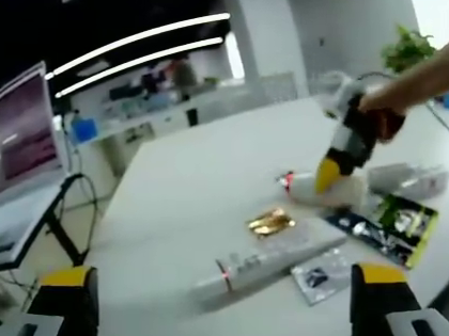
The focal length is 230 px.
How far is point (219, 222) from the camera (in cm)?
35.6
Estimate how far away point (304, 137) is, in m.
0.620
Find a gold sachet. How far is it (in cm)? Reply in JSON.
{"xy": [269, 223], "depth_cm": 31.8}
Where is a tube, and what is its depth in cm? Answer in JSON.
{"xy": [264, 262], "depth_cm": 22.4}
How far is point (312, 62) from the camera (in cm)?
297.4
